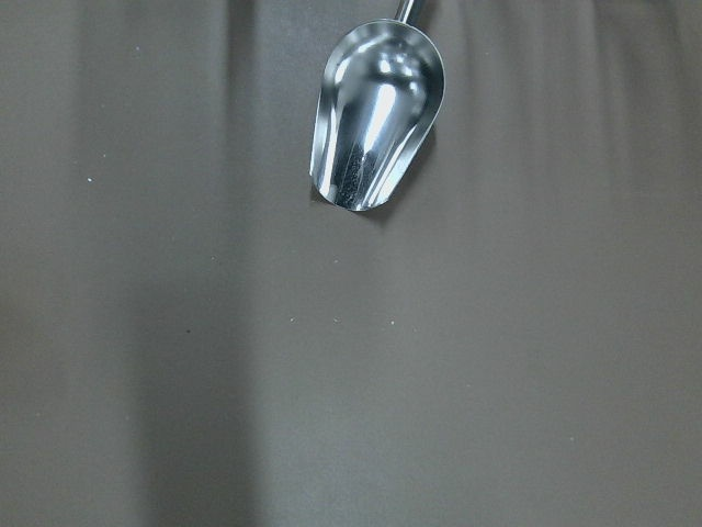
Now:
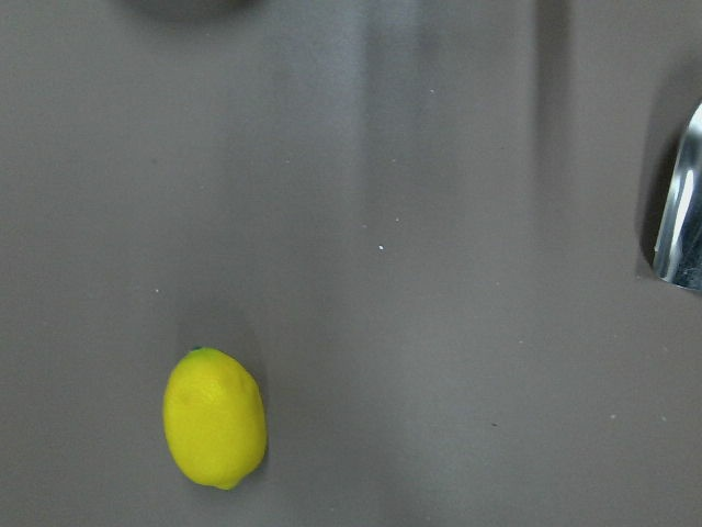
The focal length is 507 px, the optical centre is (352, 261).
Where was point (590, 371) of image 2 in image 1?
[273, 282]
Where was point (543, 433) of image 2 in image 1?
[233, 337]
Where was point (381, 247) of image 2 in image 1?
[90, 180]
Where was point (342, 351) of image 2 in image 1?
[53, 271]
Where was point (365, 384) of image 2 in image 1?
[74, 300]
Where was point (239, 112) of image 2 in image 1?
out of view
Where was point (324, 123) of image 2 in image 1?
[42, 75]
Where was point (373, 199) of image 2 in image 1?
[84, 138]
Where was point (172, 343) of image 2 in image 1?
out of view
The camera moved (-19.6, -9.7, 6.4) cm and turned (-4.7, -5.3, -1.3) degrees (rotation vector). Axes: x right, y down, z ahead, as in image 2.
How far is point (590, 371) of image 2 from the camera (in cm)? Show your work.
In image 1: (273, 282)
Lens distortion: small
With the camera's turn undone = (273, 282) rotated by (4.7, 5.3, 1.3) degrees = (321, 239)
Disparity in x = 321 - 590 = -269 px
Pixels from centre = 321 - 352 = -31 px
Depth = (focal length * move right - pixels from centre * move ahead) / disparity = (507 * (-19.6) - (-31) * 6.4) / (-269) = (-9937.2 - (-198.4)) / (-269) = -9738.8 / (-269) = 36.2 cm
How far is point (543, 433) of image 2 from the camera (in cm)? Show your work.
In image 1: (233, 337)
Lens distortion: small
With the camera's turn undone = (233, 337) rotated by (4.7, 5.3, 1.3) degrees = (281, 292)
Disparity in x = 281 - 543 = -262 px
Pixels from centre = 281 - 352 = -71 px
Depth = (focal length * move right - pixels from centre * move ahead) / disparity = (507 * (-19.6) - (-71) * 6.4) / (-262) = (-9937.2 - (-454.4)) / (-262) = -9482.8 / (-262) = 36.2 cm
